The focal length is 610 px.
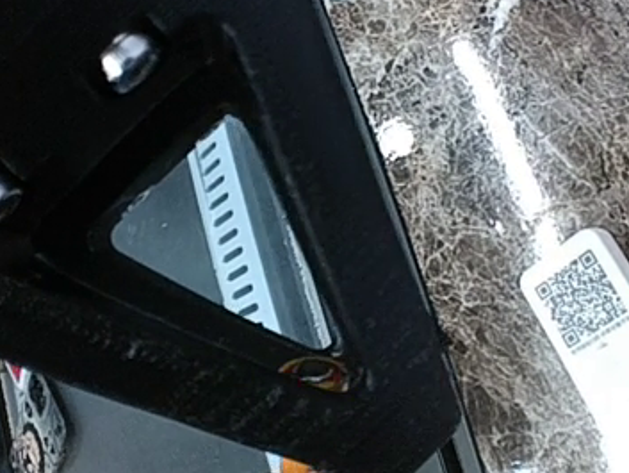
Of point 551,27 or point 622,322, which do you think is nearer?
point 622,322

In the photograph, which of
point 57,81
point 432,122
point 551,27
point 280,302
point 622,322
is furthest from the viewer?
point 280,302

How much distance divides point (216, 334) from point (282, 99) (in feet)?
0.101

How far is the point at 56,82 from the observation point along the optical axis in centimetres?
6.2

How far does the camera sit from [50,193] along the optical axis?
0.067 m

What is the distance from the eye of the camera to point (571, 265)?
0.648ft

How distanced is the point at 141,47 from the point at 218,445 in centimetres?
32.5

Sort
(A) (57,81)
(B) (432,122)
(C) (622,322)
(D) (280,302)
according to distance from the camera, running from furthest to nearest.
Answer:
1. (D) (280,302)
2. (B) (432,122)
3. (C) (622,322)
4. (A) (57,81)

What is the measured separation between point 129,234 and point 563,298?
307 mm

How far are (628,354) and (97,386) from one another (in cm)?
17.3

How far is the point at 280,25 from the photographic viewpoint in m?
0.066

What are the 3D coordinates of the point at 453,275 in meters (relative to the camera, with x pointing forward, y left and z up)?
(0.252, -0.058, -0.017)

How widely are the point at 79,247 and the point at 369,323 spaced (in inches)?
1.53

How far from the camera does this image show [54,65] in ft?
0.201

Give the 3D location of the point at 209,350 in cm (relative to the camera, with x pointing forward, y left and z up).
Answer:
(7.5, 1.3, -1.4)

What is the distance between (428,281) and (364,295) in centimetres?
18.8

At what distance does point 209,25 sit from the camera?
2.55 inches

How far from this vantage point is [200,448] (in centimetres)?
36.3

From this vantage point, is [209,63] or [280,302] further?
[280,302]

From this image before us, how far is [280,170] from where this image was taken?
2.83 inches

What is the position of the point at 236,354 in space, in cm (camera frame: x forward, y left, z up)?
(7.6, 1.0, -1.5)

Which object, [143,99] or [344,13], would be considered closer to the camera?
[143,99]

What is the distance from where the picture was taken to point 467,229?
24.8cm
